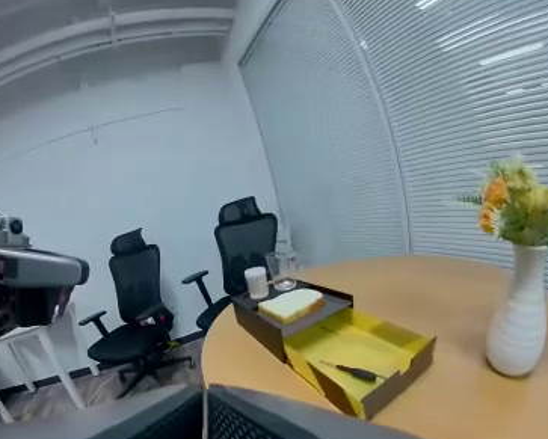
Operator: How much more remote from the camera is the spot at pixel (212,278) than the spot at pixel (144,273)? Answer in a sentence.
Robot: The range offset of the spot at pixel (212,278) beyond the spot at pixel (144,273) is 1.5 feet.
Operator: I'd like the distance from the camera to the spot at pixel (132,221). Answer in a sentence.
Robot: The spot at pixel (132,221) has a depth from the camera of 5.4 feet.
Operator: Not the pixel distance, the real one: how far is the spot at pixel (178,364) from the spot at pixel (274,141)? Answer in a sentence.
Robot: The estimated distance from the spot at pixel (274,141) to the spot at pixel (178,364) is 6.5 feet.
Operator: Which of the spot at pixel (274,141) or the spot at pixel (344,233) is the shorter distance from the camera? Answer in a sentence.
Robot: The spot at pixel (274,141) and the spot at pixel (344,233) differ in depth, and the closer of them is the spot at pixel (344,233).
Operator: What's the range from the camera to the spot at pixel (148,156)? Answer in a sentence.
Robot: The distance from the camera to the spot at pixel (148,156) comes out to 5.7 feet.
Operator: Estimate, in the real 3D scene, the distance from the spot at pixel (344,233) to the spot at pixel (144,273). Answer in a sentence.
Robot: The segment joining the spot at pixel (344,233) and the spot at pixel (144,273) has a length of 4.6 feet.
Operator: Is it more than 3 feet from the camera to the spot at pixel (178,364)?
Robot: yes
